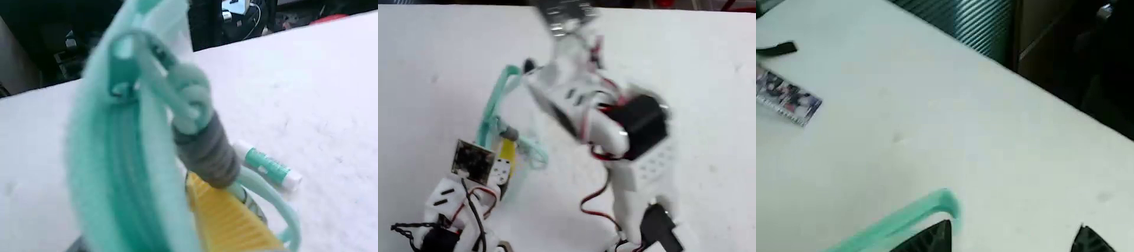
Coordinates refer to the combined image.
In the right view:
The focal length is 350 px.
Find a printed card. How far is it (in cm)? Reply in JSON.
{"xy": [776, 92], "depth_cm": 45.4}
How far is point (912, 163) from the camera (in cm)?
44.6
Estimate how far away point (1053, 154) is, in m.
0.46
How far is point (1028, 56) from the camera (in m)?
1.24
